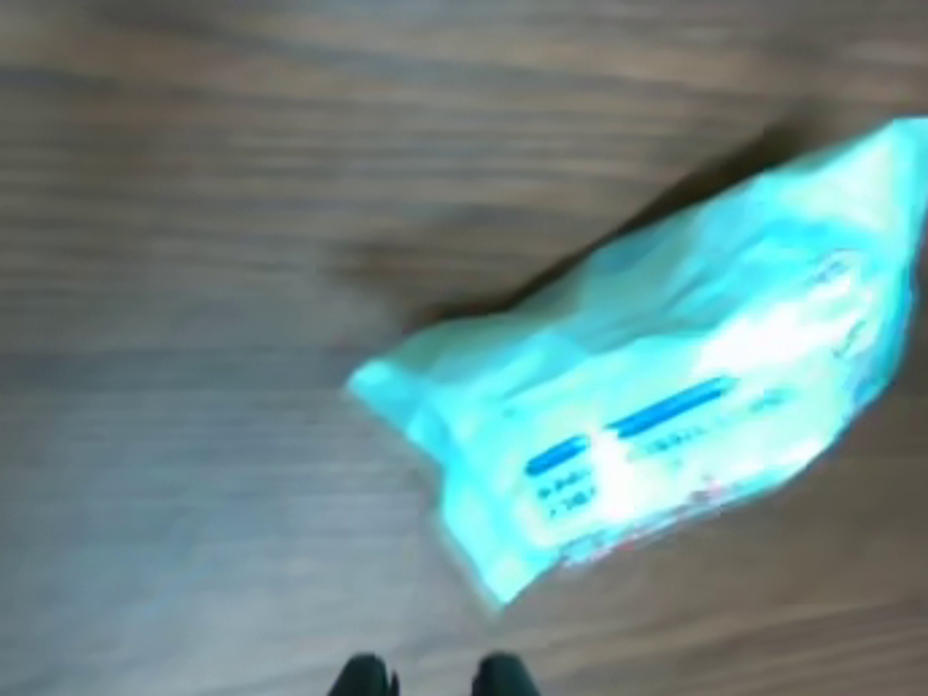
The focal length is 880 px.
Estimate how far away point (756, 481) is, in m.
0.20
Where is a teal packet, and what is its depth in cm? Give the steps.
Position in the image: (619, 406)
Endpoints: (633, 235), (750, 496)
Apparent span = √((750 - 633)² + (496 - 235)²) = 286 px
Actual span ≈ 6.5 cm
Distance = focal length · actual span / apparent span = 880 · 6.5 / 286 = 20.0 cm
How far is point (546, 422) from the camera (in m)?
0.19
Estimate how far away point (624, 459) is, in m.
0.19
